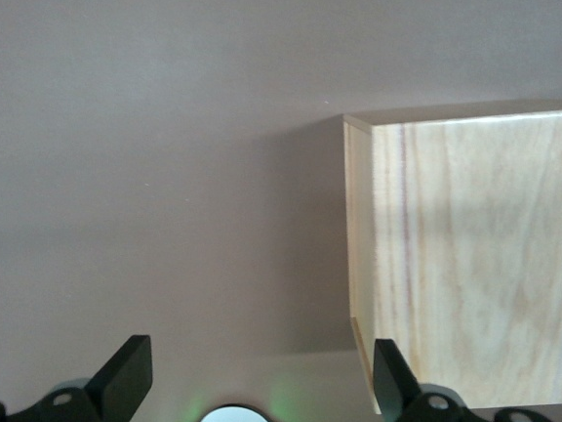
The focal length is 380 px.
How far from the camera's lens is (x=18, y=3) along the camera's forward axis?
520 mm

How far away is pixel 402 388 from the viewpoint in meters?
0.11

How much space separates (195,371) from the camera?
0.69 meters

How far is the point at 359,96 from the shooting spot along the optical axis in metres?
0.54

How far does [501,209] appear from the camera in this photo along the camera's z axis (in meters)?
0.37

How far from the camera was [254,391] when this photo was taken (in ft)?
2.30

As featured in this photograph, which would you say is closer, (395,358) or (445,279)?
(395,358)

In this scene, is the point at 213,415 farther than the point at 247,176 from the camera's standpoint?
Yes

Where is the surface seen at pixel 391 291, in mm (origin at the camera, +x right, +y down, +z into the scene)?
(119, 86, 402)

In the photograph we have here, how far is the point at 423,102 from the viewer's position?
0.54m

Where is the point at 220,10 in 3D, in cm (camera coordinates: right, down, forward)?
(-8.1, -27.2, 51.5)

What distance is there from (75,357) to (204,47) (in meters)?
0.58

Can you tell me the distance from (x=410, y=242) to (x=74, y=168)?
502mm

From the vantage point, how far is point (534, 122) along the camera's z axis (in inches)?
13.62

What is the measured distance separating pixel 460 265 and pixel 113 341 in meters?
0.59

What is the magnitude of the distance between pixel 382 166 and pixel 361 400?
20.73 inches

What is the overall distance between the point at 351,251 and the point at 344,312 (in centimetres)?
12.2

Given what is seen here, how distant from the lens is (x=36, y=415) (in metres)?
0.10

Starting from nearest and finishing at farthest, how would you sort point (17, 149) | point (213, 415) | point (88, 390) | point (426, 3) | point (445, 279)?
point (88, 390)
point (445, 279)
point (426, 3)
point (17, 149)
point (213, 415)

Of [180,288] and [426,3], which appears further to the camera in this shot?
[180,288]

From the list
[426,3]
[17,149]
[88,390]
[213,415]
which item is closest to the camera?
[88,390]

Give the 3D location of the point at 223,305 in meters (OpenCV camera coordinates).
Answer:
(-0.098, 0.162, 0.649)

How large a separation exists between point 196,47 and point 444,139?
36.1cm
